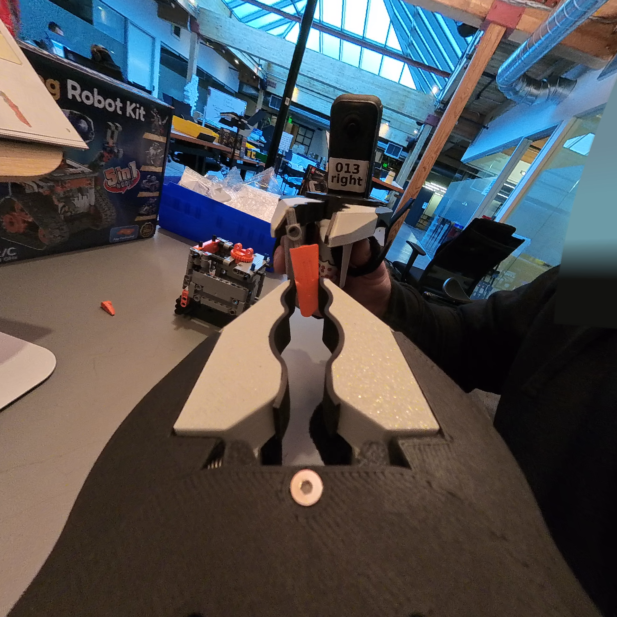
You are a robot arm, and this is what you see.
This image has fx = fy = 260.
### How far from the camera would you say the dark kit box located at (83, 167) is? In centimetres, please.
around 33.4 centimeters

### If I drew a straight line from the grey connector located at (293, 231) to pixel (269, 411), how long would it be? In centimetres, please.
around 9.6 centimeters

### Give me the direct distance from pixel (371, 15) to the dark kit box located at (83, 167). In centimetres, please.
around 677.8 centimeters

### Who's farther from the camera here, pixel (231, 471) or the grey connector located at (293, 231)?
the grey connector located at (293, 231)

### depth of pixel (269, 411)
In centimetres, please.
around 6.8 centimeters

